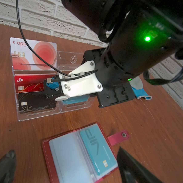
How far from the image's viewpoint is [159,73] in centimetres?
71.7

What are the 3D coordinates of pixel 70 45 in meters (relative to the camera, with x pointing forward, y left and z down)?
(0.479, 0.103, -0.201)

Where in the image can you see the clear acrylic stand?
(34,116)

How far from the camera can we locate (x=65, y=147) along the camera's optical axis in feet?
0.656

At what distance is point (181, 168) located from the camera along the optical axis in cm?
35.5

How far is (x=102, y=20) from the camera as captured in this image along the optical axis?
0.112 metres

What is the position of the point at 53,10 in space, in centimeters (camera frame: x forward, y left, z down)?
(40.8, 15.8, -31.5)

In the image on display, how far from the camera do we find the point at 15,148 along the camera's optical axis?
159 mm

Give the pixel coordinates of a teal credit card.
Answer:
(97, 152)

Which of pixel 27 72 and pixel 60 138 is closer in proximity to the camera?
pixel 27 72

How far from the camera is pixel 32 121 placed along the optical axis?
20.2 centimetres

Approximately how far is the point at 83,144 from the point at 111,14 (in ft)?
0.716

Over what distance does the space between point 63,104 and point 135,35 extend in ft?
0.676

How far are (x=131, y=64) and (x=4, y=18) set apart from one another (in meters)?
0.497

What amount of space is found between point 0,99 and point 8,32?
0.289m

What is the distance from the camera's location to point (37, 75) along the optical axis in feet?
0.618

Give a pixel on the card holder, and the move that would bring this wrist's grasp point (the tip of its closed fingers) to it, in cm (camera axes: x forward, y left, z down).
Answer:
[50, 158], offset (8.9, 5.5, 6.5)

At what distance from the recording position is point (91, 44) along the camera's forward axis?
1.979ft

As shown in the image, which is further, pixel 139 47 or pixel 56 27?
pixel 56 27

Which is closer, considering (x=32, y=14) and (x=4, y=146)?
(x=4, y=146)
